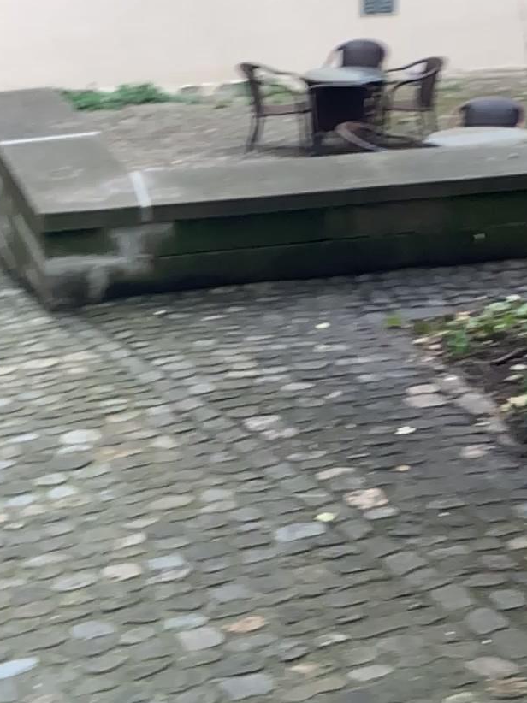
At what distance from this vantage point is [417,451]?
12.5ft

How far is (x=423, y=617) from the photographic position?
298 centimetres

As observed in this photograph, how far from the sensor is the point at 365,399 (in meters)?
4.20

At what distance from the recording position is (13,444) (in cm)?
399

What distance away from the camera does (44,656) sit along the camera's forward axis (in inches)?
113

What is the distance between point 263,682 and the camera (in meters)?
2.76

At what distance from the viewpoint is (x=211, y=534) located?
11.1ft

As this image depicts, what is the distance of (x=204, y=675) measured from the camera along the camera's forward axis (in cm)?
278
